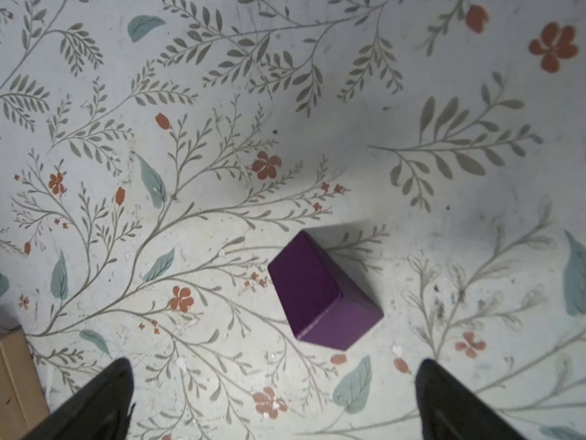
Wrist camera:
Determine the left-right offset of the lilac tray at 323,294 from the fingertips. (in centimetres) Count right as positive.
not in the image
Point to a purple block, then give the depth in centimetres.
322,293, 12.4 centimeters
